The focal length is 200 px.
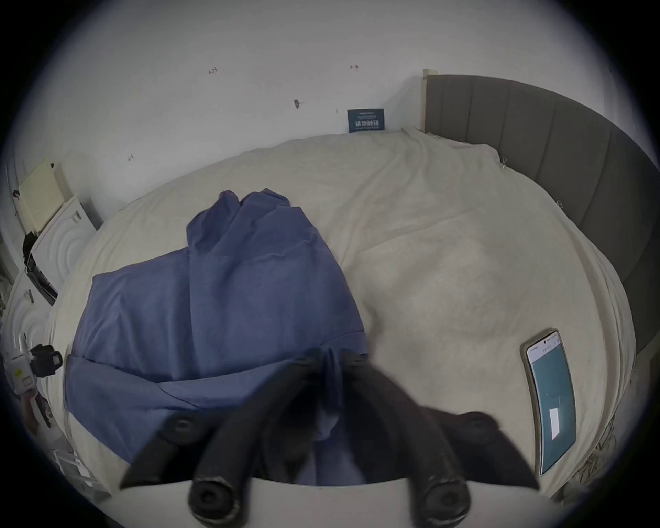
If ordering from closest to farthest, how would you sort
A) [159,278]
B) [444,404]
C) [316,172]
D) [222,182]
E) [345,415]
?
[345,415]
[444,404]
[159,278]
[316,172]
[222,182]

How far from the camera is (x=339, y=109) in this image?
701 mm

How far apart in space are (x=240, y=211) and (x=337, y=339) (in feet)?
0.726

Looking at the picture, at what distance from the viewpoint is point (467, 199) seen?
266 millimetres

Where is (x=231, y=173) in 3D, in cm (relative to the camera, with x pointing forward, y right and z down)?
(52.3, -31.0, -28.6)

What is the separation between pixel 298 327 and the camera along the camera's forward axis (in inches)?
6.27

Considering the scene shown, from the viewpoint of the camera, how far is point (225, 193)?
27.4cm

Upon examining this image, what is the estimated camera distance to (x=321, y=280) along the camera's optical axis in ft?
0.621

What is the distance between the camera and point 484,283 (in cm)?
17.6

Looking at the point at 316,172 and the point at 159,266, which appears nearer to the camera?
the point at 159,266

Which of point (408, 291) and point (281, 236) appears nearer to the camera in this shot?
point (408, 291)

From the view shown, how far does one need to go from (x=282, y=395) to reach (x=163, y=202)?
75.7cm

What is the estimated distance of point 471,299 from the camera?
168 millimetres

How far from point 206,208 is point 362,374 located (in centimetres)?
44.6

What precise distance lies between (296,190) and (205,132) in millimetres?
779

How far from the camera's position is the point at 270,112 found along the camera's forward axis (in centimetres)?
66.9

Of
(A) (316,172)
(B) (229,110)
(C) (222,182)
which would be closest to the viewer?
(A) (316,172)

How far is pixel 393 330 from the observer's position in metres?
0.162

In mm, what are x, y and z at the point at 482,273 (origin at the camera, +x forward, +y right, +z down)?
(183, 179, 11)

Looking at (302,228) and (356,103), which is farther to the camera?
(356,103)

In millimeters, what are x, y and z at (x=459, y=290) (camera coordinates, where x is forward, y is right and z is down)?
(176, 136, 28)

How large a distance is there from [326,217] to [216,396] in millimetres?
247

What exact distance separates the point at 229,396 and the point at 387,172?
42.2 cm
